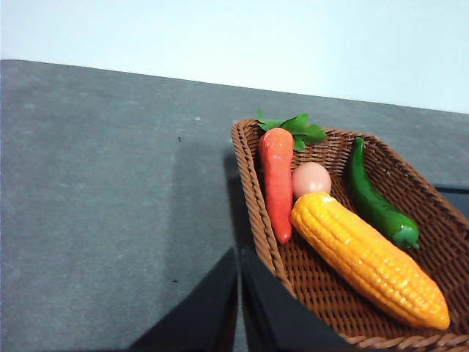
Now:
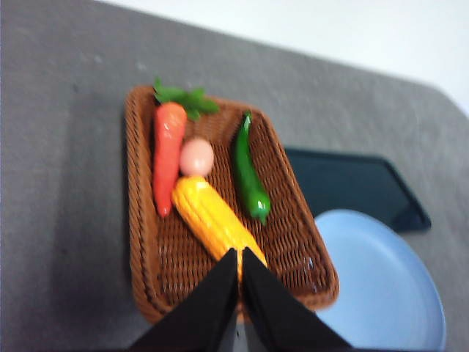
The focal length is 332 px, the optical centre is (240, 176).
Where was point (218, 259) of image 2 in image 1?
[367, 288]
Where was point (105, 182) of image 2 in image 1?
[213, 214]
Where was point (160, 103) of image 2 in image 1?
[264, 131]
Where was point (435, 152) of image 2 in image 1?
out of view
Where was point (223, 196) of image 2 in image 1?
hidden
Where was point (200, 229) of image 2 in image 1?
[336, 249]
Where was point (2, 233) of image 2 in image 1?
[110, 261]
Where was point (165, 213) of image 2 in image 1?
[285, 238]
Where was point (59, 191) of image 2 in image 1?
[168, 221]
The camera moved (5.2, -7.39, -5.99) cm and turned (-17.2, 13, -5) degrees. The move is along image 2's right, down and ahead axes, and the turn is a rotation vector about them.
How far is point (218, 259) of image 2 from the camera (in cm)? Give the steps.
Same point in image 1: (367, 288)
Lens distortion: small
Without the rotation = (367, 288) rotated by (17.2, -13, 5) degrees = (277, 187)
Disparity in y = 187 − 259 = -72 px
Pixels from centre = 187 − 176 = 11 px
Depth = (focal length × move down − pixels from centre × move ahead) ÷ disparity = (332 × (-7.39) − 11 × (-5.99)) ÷ (-72) = (-2453.48 − (-65.89)) ÷ (-72) = -2387.59 ÷ (-72) = 33.2 cm
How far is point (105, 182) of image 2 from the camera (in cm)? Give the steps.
Same point in image 1: (213, 214)
Lens distortion: small
Without the rotation = (213, 214) rotated by (17.2, -13, 5) degrees = (134, 106)
Disparity in y = 106 − 182 = -76 px
Pixels from centre = 106 − 176 = -70 px
Depth = (focal length × move down − pixels from centre × move ahead) ÷ disparity = (332 × (-7.39) − (-70) × (-5.99)) ÷ (-76) = (-2453.48 − 419.3) ÷ (-76) = -2872.78 ÷ (-76) = 37.8 cm
